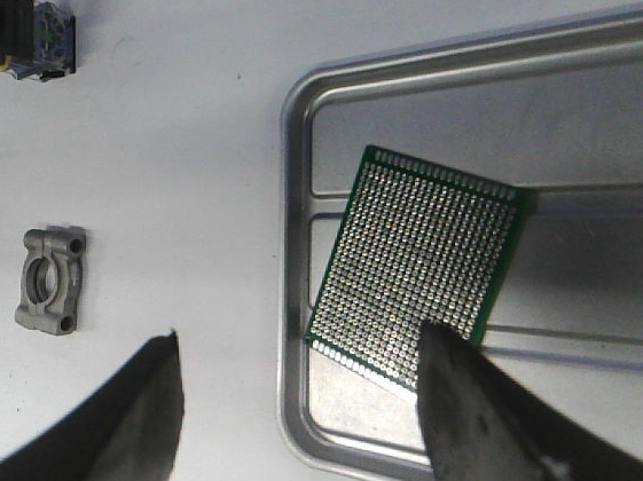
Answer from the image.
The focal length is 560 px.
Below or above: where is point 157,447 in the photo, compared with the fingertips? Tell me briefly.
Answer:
In the photo, point 157,447 is below the fingertips.
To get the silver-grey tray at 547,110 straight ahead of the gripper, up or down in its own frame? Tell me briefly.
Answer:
Go up.
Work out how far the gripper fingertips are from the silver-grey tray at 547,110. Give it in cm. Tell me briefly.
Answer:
roughly 11.9 centimetres
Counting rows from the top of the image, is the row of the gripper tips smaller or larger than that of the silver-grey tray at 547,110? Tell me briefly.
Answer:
The row number is larger for the gripper tips.
